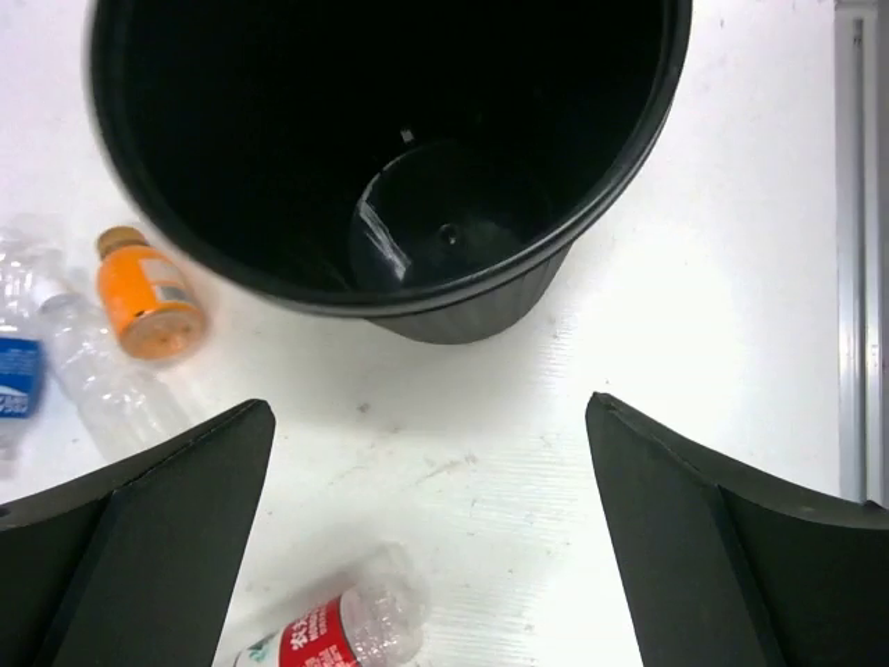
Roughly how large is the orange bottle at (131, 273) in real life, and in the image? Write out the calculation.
Actual span ~ 12.3 cm
Edge pixels: (108, 229), (174, 353)
Span in the image = sqrt((174 - 108)**2 + (353 - 229)**2) = 140 px
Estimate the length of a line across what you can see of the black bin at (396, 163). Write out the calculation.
Actual span ~ 19.0 cm
Edge pixels: (118, 171), (635, 171)
Span in the image = 635 - 118 = 517 px
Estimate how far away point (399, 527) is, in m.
0.44
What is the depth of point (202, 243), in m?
0.20
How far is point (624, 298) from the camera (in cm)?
45.2
